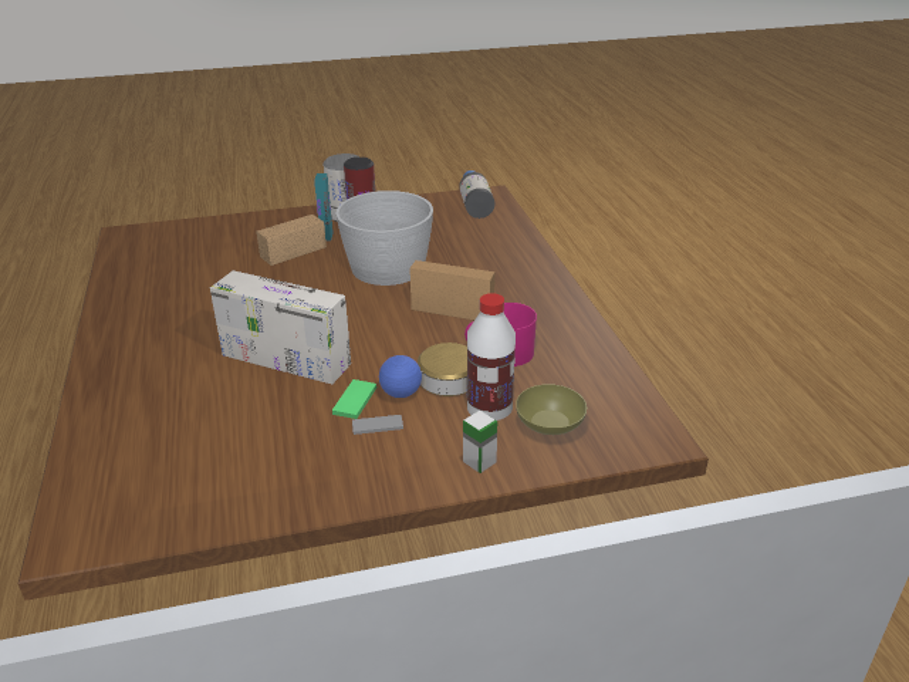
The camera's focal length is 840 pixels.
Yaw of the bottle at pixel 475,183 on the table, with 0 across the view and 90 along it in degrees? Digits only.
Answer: 83
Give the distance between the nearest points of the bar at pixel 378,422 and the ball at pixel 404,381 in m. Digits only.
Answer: 0.03
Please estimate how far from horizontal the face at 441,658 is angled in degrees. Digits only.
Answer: 90
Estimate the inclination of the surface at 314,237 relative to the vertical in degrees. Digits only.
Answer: 0
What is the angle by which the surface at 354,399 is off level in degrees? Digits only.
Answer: 1
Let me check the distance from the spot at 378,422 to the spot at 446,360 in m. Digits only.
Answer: 0.13
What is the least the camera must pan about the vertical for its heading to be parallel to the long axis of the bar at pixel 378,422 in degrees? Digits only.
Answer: 81
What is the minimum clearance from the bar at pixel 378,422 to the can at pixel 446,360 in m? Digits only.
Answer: 0.06
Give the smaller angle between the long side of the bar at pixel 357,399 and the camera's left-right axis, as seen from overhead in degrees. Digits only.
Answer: 73
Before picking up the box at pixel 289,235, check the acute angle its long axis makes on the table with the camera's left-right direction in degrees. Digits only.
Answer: 38
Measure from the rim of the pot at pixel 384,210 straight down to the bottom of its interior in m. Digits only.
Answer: 0.10
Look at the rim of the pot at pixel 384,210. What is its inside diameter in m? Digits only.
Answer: 0.15
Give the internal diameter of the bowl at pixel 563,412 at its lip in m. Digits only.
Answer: 0.09
